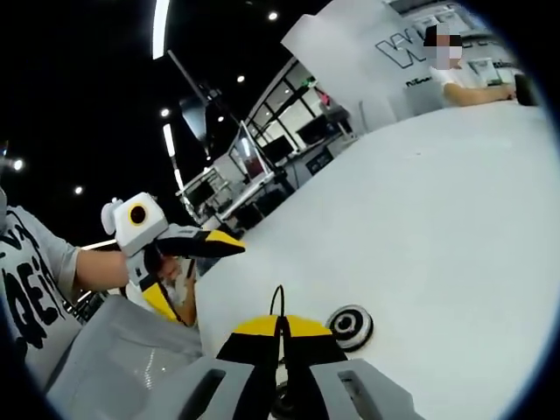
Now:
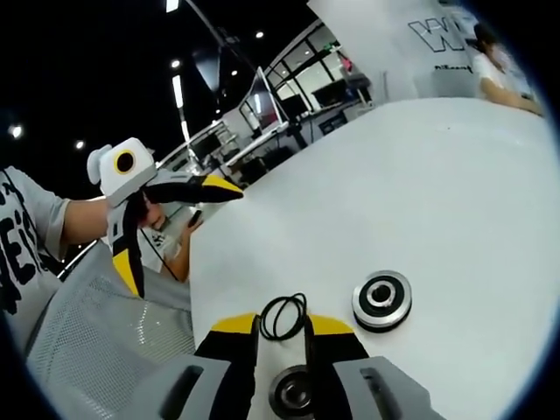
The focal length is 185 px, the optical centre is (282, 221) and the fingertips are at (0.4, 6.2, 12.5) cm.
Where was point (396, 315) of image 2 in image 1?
[356, 338]
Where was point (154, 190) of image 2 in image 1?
[164, 243]
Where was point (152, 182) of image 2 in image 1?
[163, 235]
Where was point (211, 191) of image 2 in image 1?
[215, 245]
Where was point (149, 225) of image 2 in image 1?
[165, 274]
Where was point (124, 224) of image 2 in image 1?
[147, 267]
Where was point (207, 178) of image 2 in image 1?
[211, 233]
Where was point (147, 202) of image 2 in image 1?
[160, 254]
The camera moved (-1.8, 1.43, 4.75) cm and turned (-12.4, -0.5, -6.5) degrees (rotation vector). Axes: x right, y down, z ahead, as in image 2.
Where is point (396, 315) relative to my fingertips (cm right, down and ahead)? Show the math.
Match in image 1: (356, 338)
Lens distortion: too large to triangulate
Estimated depth ≈ 8.5 cm
Right of the camera ≈ 6.9 cm
Down from the camera ≈ 5.7 cm
Offset = (right, down, depth) − fingertips = (6.9, 5.7, 8.5) − (0.4, 6.2, 12.5) = (6.5, -0.5, -4.0) cm
Between the fingers? no
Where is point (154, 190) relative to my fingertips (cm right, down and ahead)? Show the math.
Match in image 1: (164, 243)
Lens distortion: too large to triangulate
Estimated depth ≈ 18.4 cm
Right of the camera ≈ -15.6 cm
Down from the camera ≈ -3.8 cm
Offset = (right, down, depth) − fingertips = (-15.6, -3.8, 18.4) − (0.4, 6.2, 12.5) = (-16.0, -10.0, 5.9) cm
Between the fingers? no
